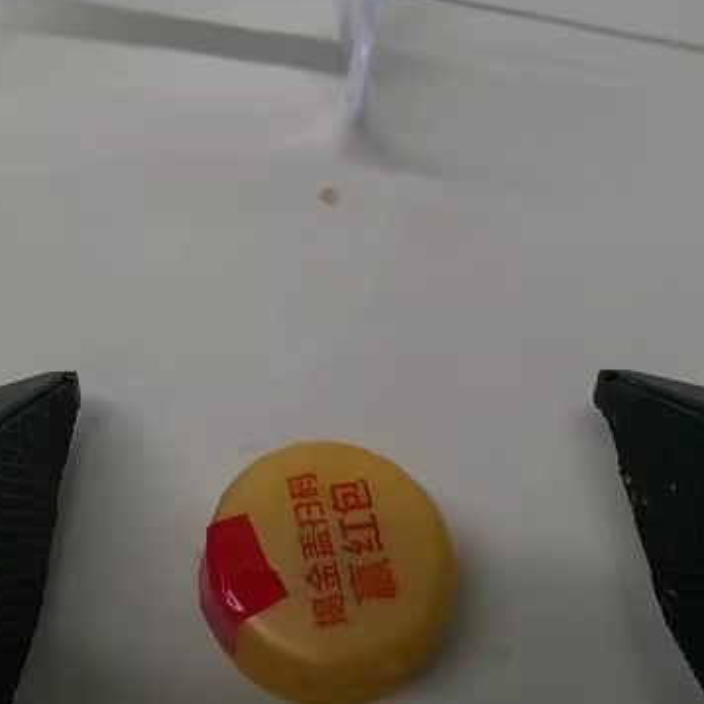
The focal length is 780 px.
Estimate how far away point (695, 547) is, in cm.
7.9
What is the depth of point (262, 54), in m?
0.173
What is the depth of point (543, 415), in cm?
11.5
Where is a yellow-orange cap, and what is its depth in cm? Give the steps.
Pixel: (329, 577)
Edge pixels: (305, 702), (352, 447)
Size in the image = √((352 - 305)² + (702 - 447)²) = 259 px
Physical size ≈ 3.0 cm
Distance = focal length × physical size / size in the image = 780 × 3.0 / 259 = 9.0 cm
